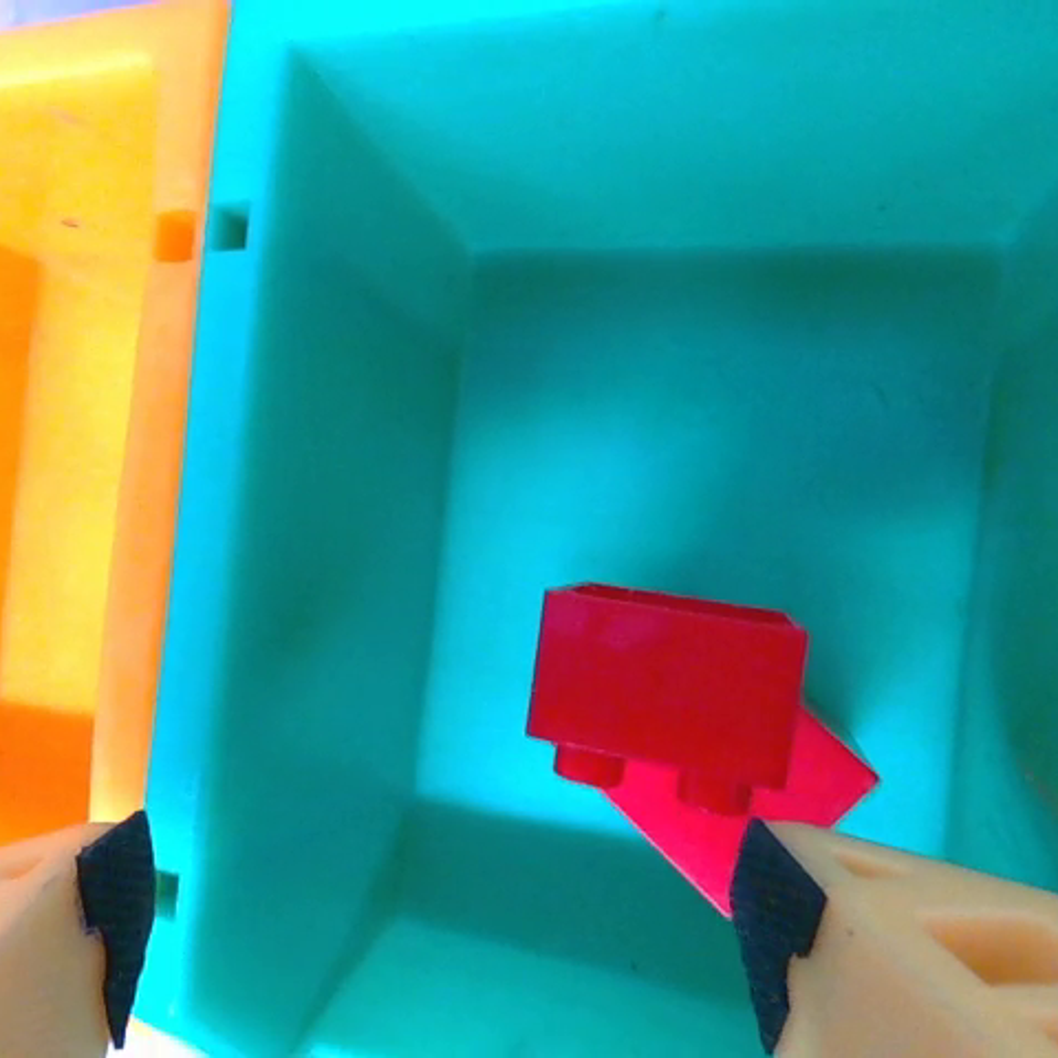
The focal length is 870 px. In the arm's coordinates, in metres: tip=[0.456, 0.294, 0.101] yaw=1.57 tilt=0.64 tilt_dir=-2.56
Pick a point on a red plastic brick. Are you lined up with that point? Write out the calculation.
Red plastic brick: pixel (666, 684)
Spot straight below the gripper: (599, 745)
Error right in the picture ≈ 0.020 m
Error up in the picture ≈ 0.018 m
Picture right, in the arm's axes = (cos(yaw), sin(yaw)) = (cos(1.57), sin(1.57)) = (0.001, 1.000)
Picture up, in the arm's axes = (-sin(yaw), cos(yaw)) = (-1.000, 0.001)
Move = error right · picture right + error up · picture up = 0.020 · (0.001, 1.000) + 0.018 · (-1.000, 0.001) = (-0.018, 0.020) m
New position = tip + move = (0.456, 0.294) + (-0.018, 0.020) = (0.438, 0.314) m
Distance to move = √((-0.018)² + 0.020²) = 0.027 m
Lined up (within 0.02 m)? 0.027 ≥ 0.02, so no
